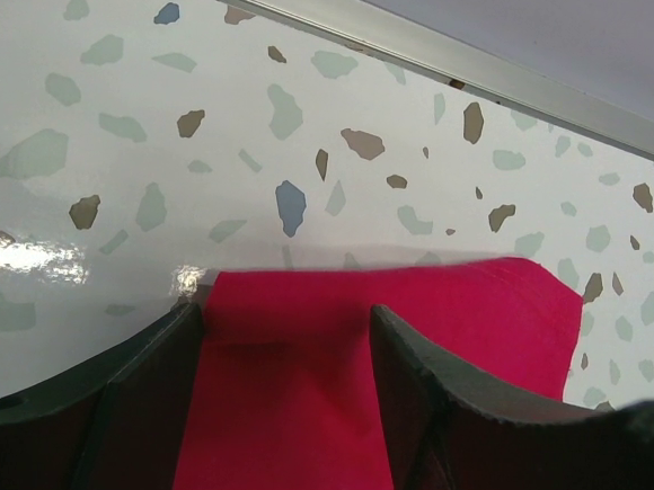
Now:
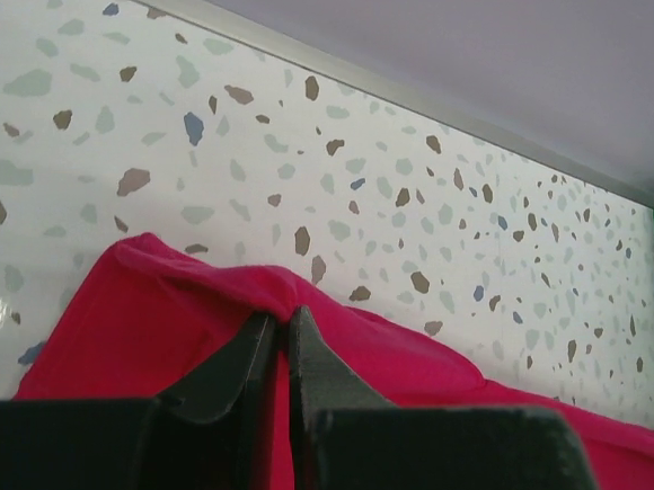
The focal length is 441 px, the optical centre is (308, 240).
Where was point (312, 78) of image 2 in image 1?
[475, 105]
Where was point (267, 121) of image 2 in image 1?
[404, 184]
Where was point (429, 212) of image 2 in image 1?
[628, 307]
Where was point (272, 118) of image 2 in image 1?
[410, 179]
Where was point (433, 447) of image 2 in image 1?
on the gripper
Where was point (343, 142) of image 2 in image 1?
[513, 208]
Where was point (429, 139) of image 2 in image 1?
[637, 190]
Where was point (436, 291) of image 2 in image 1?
hidden
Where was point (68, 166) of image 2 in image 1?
[92, 290]
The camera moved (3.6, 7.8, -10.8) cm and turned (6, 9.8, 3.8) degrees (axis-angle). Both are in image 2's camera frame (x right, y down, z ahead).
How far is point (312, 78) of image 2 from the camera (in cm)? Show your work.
Match in image 1: (475, 105)
Lens distortion: small
With the camera's turn undone = (475, 105) rotated by (-6, -9.8, -3.8) degrees = (383, 152)
Shift in y = 152 - 78 = 74 px
Pixels from centre = 152 - 240 = -88 px
Depth = (focal length * move down - pixels from centre * move ahead) / shift = (441 * 7.8 - (-88) * (-10.8)) / 74 = (3439.8 - 950.4) / 74 = 2489.4 / 74 = 33.6 cm
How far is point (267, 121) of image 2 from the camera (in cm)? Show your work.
Match in image 1: (404, 184)
Lens distortion: small
With the camera's turn undone = (404, 184) rotated by (-6, -9.8, -3.8) degrees = (324, 228)
Shift in y = 228 - 121 = 107 px
Pixels from centre = 228 - 240 = -12 px
Depth = (focal length * move down - pixels from centre * move ahead) / shift = (441 * 7.8 - (-12) * (-10.8)) / 107 = (3439.8 - 129.6) / 107 = 3310.2 / 107 = 30.9 cm
